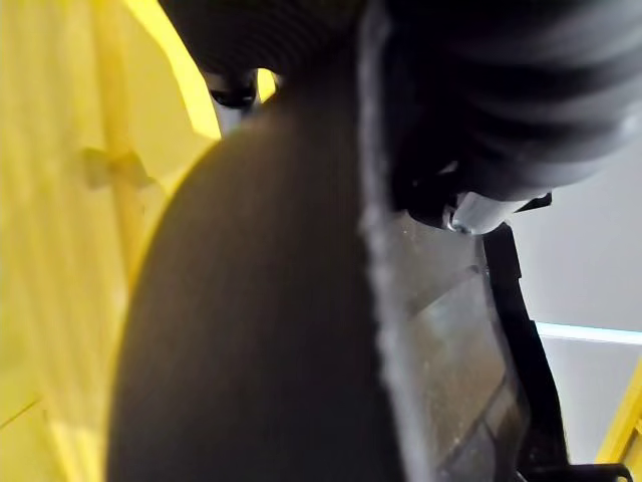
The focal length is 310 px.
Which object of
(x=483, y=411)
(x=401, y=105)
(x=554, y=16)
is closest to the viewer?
(x=554, y=16)

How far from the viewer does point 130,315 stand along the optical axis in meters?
0.078

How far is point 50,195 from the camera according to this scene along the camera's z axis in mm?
121

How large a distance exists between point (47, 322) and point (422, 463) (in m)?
0.145

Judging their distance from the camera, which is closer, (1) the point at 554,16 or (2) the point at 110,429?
(1) the point at 554,16

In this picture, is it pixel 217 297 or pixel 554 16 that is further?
pixel 217 297

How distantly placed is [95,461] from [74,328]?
0.225 feet

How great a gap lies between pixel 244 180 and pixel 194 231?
0.054 ft

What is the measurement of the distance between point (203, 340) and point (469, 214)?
0.217 ft

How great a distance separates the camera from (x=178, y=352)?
6.4cm

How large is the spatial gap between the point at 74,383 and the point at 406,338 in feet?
0.488

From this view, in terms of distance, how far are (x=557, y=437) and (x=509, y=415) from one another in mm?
21

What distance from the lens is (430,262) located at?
10.7 centimetres

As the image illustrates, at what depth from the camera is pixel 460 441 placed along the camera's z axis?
128 millimetres

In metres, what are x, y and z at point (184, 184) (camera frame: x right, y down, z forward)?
(-0.036, -0.019, 0.081)

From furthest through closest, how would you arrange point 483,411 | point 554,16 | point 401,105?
point 483,411 > point 401,105 > point 554,16

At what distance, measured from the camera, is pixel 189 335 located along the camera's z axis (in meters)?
0.064

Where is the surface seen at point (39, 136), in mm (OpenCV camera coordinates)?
(-105, -45, 116)

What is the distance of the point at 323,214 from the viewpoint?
0.201 ft

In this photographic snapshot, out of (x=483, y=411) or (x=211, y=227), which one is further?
(x=483, y=411)

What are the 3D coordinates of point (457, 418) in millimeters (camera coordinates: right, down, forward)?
(55, 65, 129)

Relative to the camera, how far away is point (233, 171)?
0.068 metres

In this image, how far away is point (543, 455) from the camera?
4.23 inches
